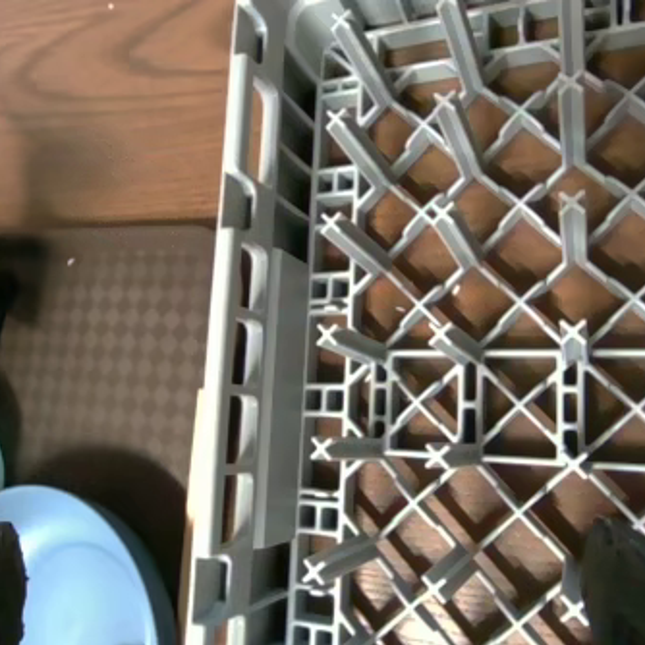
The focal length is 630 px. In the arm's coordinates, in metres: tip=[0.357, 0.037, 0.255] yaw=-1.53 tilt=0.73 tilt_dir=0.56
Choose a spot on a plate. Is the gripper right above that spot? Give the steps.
Plate: at (97, 609)
Where the gripper would land: (507, 498)
Offset right in the picture ≈ -0.269 m
Offset up in the picture ≈ -0.080 m
Picture right, in the arm's axes = (cos(yaw), sin(yaw)) = (cos(-1.53), sin(-1.53)) = (0.041, -0.999)
Picture up, in the arm's axes = (-sin(yaw), cos(yaw)) = (0.999, 0.041)
Move = offset right × picture right + offset up × picture up = -0.269 × (0.041, -0.999) + (-0.080) × (0.999, 0.041) = (-0.091, 0.265) m
Target = tip + move = (0.357, 0.037) + (-0.091, 0.265) = (0.266, 0.302) m
Length of the move = √((-0.091)² + 0.265²) = 0.280 m
Lined up (within 0.02 m)? 0.280 ≥ 0.02, so no
